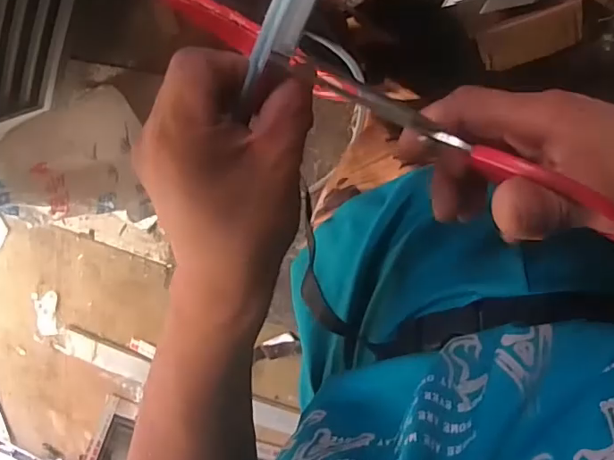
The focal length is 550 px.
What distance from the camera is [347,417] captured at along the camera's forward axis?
0.929ft

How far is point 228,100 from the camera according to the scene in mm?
260

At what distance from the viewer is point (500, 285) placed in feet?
0.992

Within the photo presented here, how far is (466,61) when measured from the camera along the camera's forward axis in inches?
55.23

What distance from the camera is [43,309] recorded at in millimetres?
1669

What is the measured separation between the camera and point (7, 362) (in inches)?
71.75

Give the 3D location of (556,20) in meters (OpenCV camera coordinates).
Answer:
(0.494, -0.436, 0.978)

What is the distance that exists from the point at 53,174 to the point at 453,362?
1031 millimetres

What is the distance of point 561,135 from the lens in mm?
221

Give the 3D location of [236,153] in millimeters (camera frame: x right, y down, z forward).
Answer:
(-33, -35, 250)

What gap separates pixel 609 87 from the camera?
3.748 feet

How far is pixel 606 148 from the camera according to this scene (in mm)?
210

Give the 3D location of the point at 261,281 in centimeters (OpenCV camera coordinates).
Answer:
(-2.3, 2.5, 27.4)
